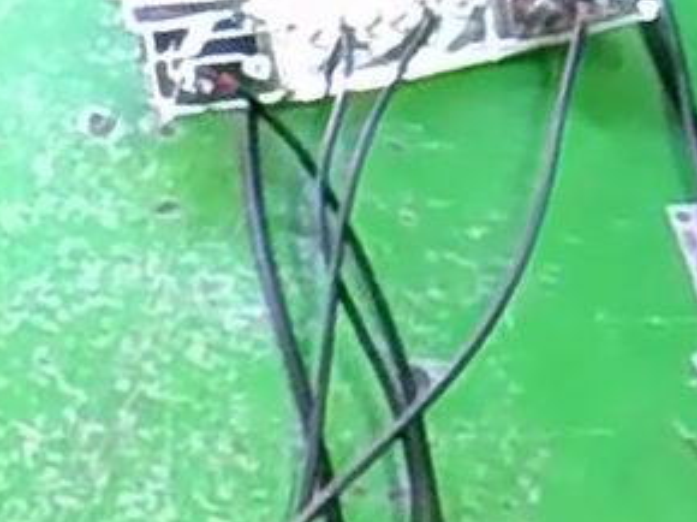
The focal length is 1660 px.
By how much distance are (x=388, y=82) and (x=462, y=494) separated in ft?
0.284

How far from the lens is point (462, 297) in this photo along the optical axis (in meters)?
0.280

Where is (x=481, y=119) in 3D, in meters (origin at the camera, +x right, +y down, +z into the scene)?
(0.024, -0.026, 0.304)

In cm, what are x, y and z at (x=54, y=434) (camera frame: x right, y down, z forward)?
(-4.6, 2.7, 25.9)

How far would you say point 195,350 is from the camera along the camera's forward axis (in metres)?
0.269

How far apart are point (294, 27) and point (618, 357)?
0.084 m

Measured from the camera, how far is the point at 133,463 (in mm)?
256

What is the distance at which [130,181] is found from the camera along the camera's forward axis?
0.291m

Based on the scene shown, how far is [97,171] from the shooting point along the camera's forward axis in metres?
0.292

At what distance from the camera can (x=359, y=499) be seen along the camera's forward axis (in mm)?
253

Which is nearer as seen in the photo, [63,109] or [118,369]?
[118,369]

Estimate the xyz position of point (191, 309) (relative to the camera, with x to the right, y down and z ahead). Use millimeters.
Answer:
(-26, 8, 274)

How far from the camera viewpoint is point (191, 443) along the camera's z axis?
0.259m

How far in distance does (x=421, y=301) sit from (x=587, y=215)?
36mm

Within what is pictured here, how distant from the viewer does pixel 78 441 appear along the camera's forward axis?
0.847 feet

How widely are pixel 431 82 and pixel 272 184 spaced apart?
0.038 metres

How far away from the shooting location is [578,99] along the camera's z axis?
1.010 feet

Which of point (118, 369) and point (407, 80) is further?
point (407, 80)

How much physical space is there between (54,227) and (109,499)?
55mm

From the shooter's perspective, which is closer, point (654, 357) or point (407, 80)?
point (654, 357)

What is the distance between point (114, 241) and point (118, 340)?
0.021 metres
